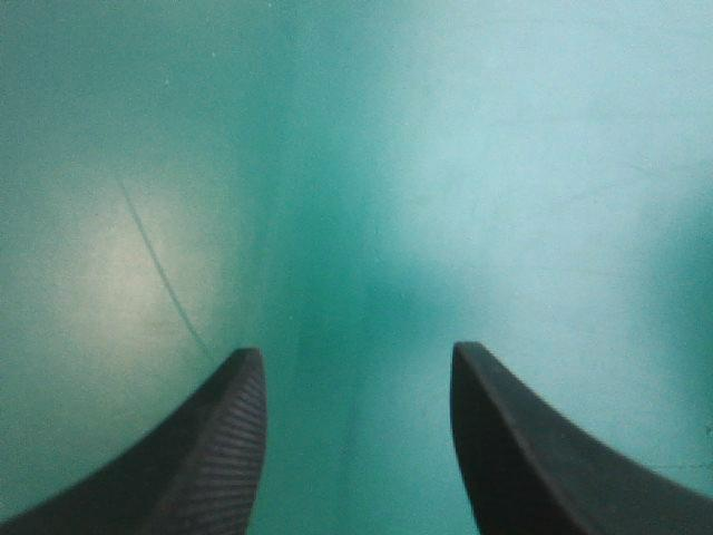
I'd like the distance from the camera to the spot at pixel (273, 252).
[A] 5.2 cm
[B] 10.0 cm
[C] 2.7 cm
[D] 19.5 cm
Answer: D
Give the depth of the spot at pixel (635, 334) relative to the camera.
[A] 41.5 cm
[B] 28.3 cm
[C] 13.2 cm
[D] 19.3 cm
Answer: D
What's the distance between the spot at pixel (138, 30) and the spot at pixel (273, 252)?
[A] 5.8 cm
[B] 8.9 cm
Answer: B
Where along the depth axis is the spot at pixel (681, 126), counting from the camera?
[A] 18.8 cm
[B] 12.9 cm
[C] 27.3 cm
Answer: A
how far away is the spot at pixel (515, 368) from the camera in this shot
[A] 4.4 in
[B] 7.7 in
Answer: B
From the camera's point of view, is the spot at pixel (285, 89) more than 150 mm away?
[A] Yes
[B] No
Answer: A
